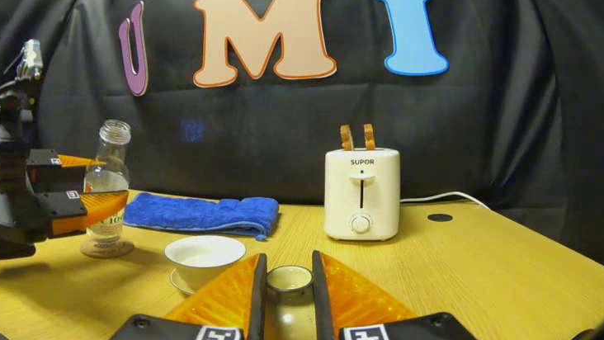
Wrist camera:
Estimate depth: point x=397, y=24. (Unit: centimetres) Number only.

54.6

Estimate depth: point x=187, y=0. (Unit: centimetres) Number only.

64.1

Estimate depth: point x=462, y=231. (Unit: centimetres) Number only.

42.1

